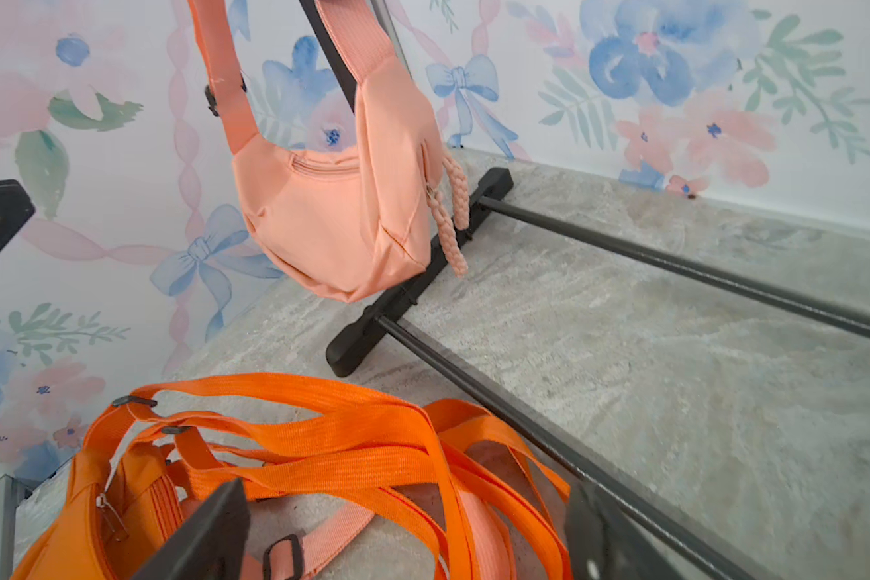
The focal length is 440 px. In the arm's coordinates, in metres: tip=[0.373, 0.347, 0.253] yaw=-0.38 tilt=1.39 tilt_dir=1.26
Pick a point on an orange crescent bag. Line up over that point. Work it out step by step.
Orange crescent bag: at (377, 443)
Where the gripper would land: below the picture
Gap right in the picture ≈ -0.096 m
Gap up in the picture ≈ 0.134 m
Picture right, in the arm's axes = (cos(yaw), sin(yaw)) = (cos(-0.38), sin(-0.38)) = (0.929, -0.371)
Picture up, in the arm's axes = (-sin(yaw), cos(yaw)) = (0.371, 0.929)
Move = gap right × picture right + gap up × picture up = -0.096 × (0.929, -0.371) + 0.134 × (0.371, 0.929) = (-0.039, 0.160) m
Target = tip + move = (0.373, 0.347) + (-0.039, 0.160) = (0.334, 0.507) m
Length of the move = √((-0.039)² + 0.160²) = 0.165 m
Already lined up (within 0.02 m)? 0.165 ≥ 0.02, so no
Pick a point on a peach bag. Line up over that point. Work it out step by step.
Peach bag: at (338, 211)
Where the gripper would land: below the picture
Gap right in the picture ≈ -0.113 m
Gap up in the picture ≈ 0.307 m
Picture right, in the arm's axes = (cos(yaw), sin(yaw)) = (cos(-0.38), sin(-0.38)) = (0.929, -0.371)
Picture up, in the arm's axes = (-sin(yaw), cos(yaw)) = (0.371, 0.929)
Move = gap right × picture right + gap up × picture up = -0.113 × (0.929, -0.371) + 0.307 × (0.371, 0.929) = (0.009, 0.327) m
Target = tip + move = (0.373, 0.347) + (0.009, 0.327) = (0.382, 0.674) m
Length of the move = √(0.009² + 0.327²) = 0.327 m
Already lined up (within 0.02 m)? 0.327 ≥ 0.02, so no
